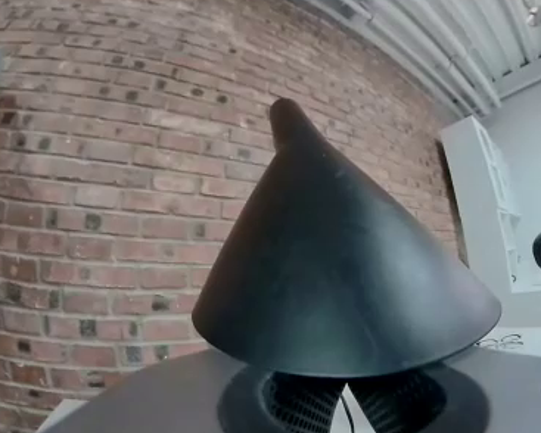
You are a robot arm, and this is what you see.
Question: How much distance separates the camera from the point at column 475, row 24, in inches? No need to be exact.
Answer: 41 in

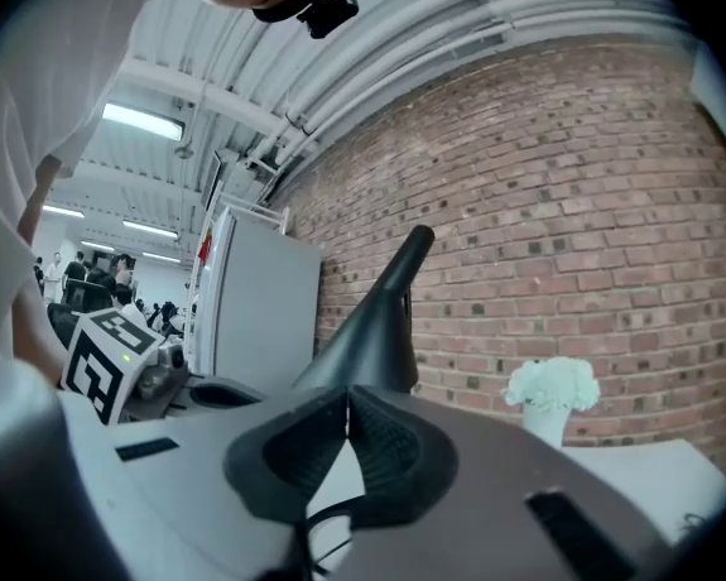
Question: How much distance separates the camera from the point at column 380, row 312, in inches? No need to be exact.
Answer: 9 in

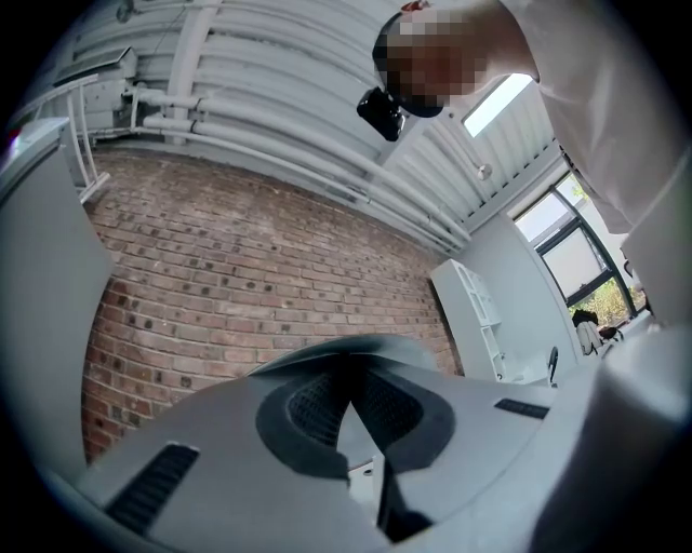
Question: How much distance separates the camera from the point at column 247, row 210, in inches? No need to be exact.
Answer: 34 in

